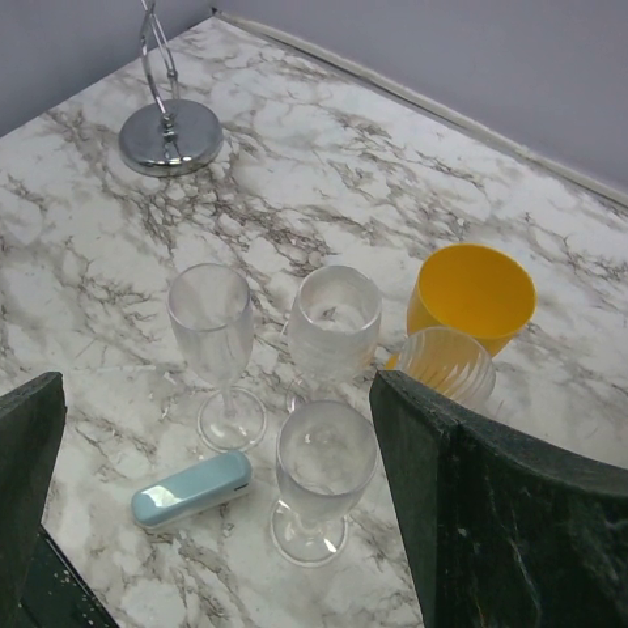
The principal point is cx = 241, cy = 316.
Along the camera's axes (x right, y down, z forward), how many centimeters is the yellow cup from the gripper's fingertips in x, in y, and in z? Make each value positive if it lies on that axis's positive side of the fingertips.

(18.8, -3.8, 25.3)

